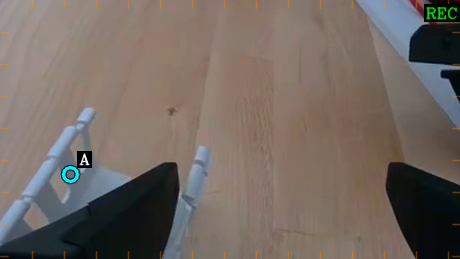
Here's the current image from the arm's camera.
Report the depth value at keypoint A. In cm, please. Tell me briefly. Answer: 13.0 cm, roughly.
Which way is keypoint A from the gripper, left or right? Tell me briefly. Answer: Left, judging by the image.
